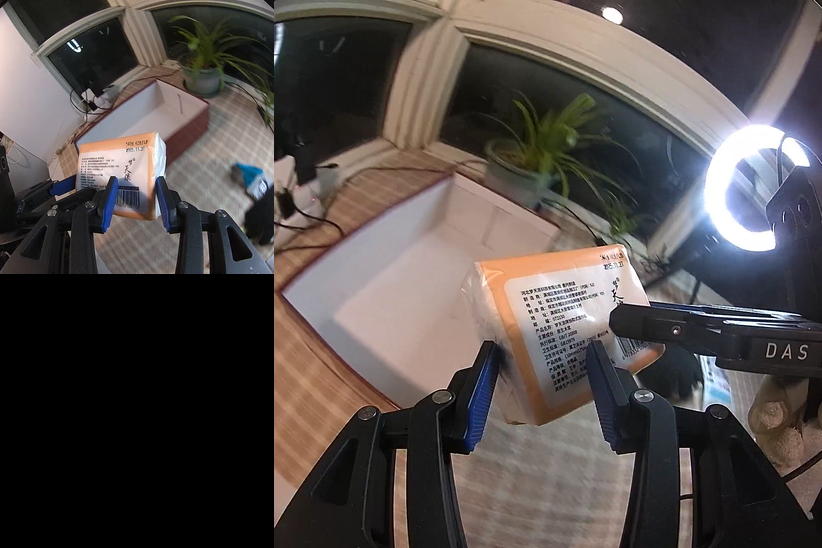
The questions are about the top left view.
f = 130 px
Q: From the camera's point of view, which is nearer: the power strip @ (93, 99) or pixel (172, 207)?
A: The power strip @ (93, 99) and pixel (172, 207) differ in depth, and the closer of them is pixel (172, 207).
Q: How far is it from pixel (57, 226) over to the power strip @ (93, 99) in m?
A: The distance from pixel (57, 226) to the power strip @ (93, 99) is 0.516 metres.
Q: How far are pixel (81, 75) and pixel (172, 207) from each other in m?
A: Straight-line distance, pixel (81, 75) to pixel (172, 207): 0.594 metres.
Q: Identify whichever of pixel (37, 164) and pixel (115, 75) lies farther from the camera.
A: Of pixel (37, 164) and pixel (115, 75), the one sitting further away is pixel (115, 75).
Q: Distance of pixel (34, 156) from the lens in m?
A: The depth of pixel (34, 156) is 0.453 metres.
